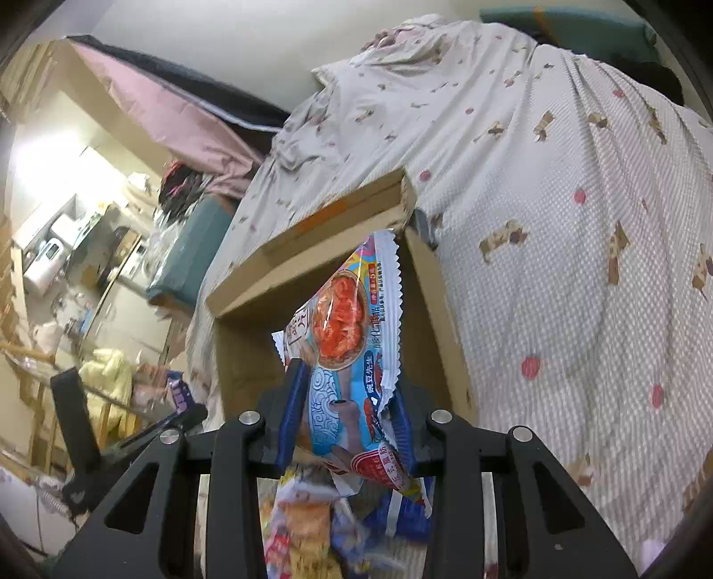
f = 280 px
Q1. Work out which of the surface at column 461, row 478 and the surface at column 120, row 281 is closer to the camera.
A1. The surface at column 461, row 478.

Q2. Am I right that the surface at column 453, row 383 is closer to the camera than the surface at column 448, row 426, or not? (yes/no)
A2. No.

Q3. From where this photo was taken, how far away is the surface at column 531, row 116?
A3. 319 millimeters.

